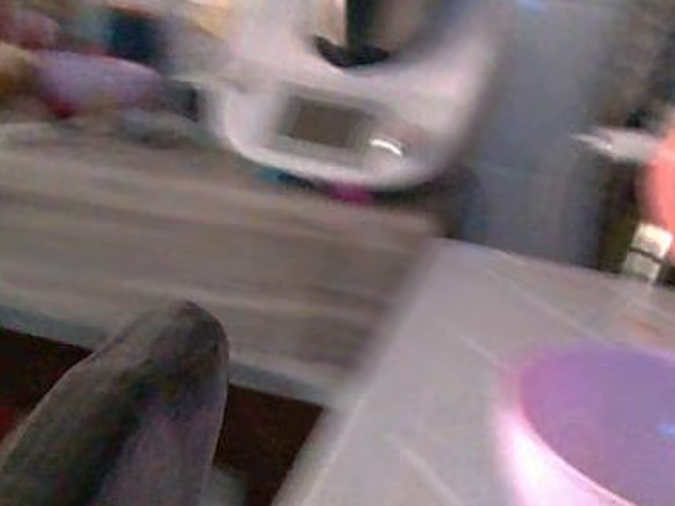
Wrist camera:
- camera-nearest of the white kitchen appliance seen at (365, 61) and the point at (71, 263): point at (71, 263)
- camera-nearest of the point at (68, 70) and the point at (368, 160): point at (368, 160)
- camera-nearest of the point at (87, 476) and the point at (363, 107): point at (87, 476)
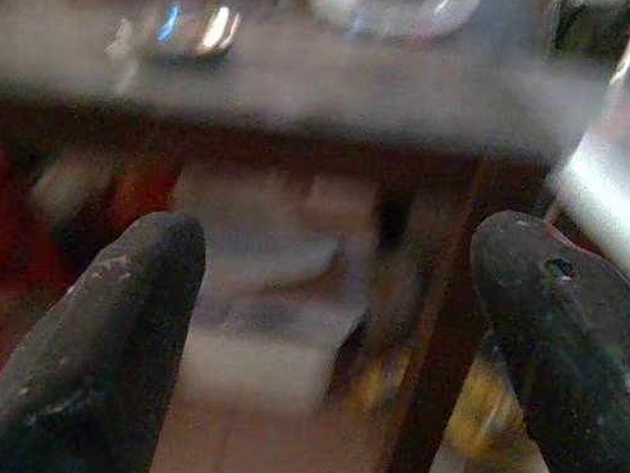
- camera-nearest of the wooden table seen at (316, 90) and the point at (301, 365): wooden table seen at (316, 90)
- camera-nearest of the point at (569, 417) and the point at (259, 87): point at (569, 417)
- camera-nearest of the point at (109, 329) and the point at (332, 378): point at (109, 329)
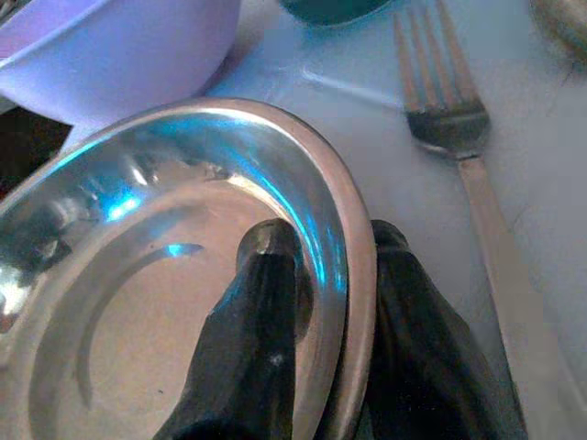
- camera-nearest of the steel plate seen at (138, 303) and the fork seen at (463, 148): fork
- camera-nearest of the point at (509, 119) and the point at (11, 288): point at (509, 119)
- camera-nearest of the point at (341, 186) and the point at (19, 397): point at (341, 186)
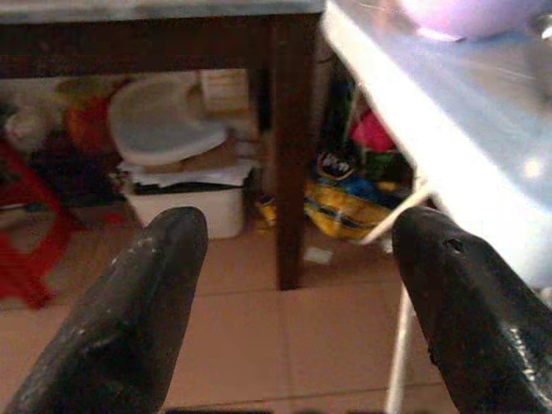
- camera-nearest of the point at (333, 302) and the point at (115, 173): point at (333, 302)
- camera-nearest of the point at (259, 55) and the white bin seen at (220, 212): point at (259, 55)
- camera-nearest of the point at (459, 37) and the point at (280, 293): point at (459, 37)
